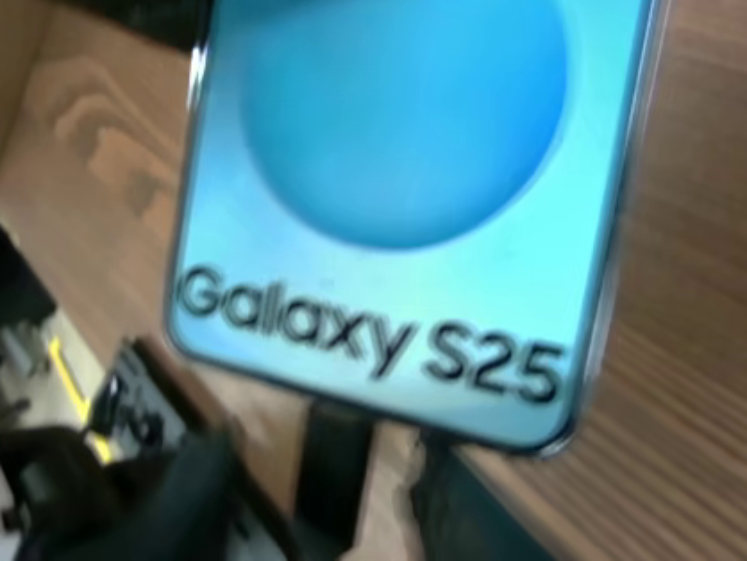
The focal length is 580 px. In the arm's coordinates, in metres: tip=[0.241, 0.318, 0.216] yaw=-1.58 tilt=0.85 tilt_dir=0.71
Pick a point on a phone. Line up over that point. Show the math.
Phone: pixel (424, 72)
Spot straight below the gripper: (333, 449)
Gap right in the image ≈ 0.023 m
Gap up in the image ≈ 0.056 m
Image right, in the arm's axes = (cos(yaw), sin(yaw)) = (cos(-1.58), sin(-1.58)) = (-0.009, -1.000)
Image up, in the arm's axes = (-sin(yaw), cos(yaw)) = (1.000, -0.009)
Move = gap right × image right + gap up × image up = 0.023 × (-0.009, -1.000) + 0.056 × (1.000, -0.009) = (0.056, -0.024) m
New position = tip + move = (0.241, 0.318) + (0.056, -0.024) = (0.297, 0.294) m
Length of the move = √(0.056² + (-0.024)²) = 0.061 m
Lined up already (within 0.02 m)? 0.061 ≥ 0.02, so no
